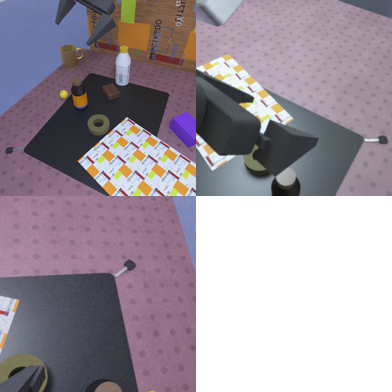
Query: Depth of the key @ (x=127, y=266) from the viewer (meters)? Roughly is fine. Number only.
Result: 0.48
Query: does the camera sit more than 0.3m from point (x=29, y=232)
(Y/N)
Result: Y
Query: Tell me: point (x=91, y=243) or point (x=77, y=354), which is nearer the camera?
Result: point (x=77, y=354)
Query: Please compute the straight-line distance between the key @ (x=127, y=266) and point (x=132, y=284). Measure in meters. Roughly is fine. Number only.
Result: 0.04
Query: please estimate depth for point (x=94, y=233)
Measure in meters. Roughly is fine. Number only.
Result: 0.51
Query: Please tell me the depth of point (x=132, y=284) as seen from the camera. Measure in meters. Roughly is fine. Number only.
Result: 0.47
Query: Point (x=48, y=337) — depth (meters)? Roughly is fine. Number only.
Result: 0.40
